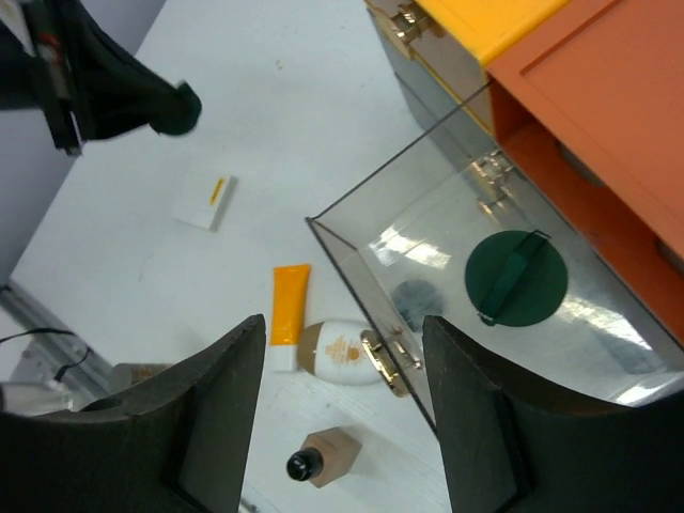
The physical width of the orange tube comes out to 3.3 cm.
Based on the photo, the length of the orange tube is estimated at 11.3 cm.
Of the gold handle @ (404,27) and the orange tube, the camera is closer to the gold handle.
